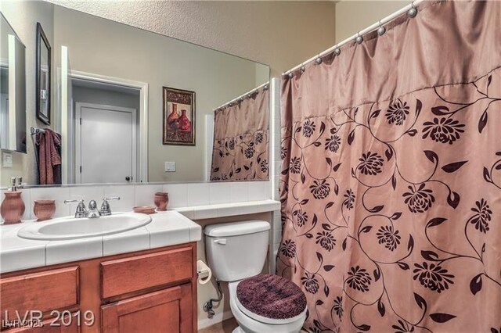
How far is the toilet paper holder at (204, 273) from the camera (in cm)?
125.3
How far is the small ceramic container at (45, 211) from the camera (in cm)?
116.6
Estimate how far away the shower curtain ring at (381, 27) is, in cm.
127.7
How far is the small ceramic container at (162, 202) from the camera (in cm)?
144.6
